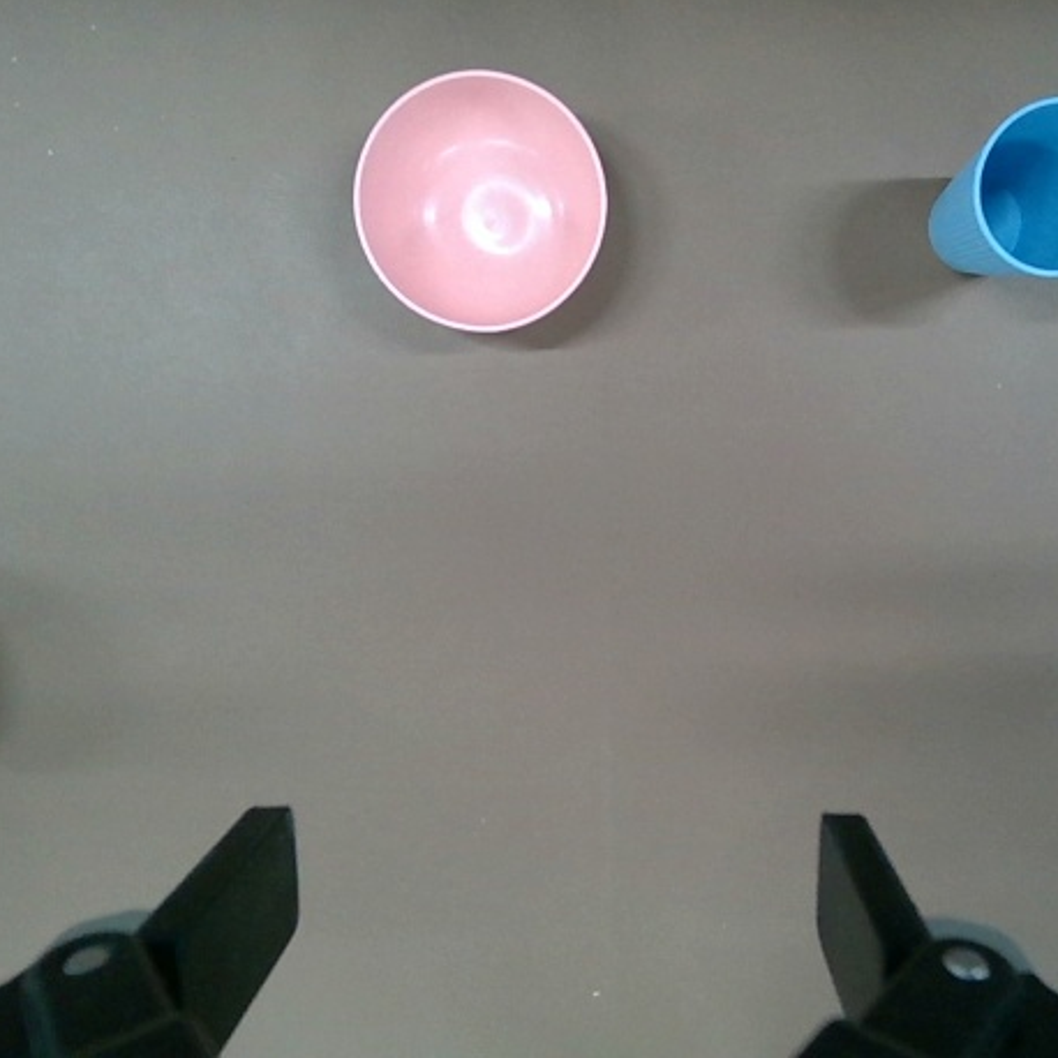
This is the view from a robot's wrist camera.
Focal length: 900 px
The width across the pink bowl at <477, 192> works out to 13.6 cm.
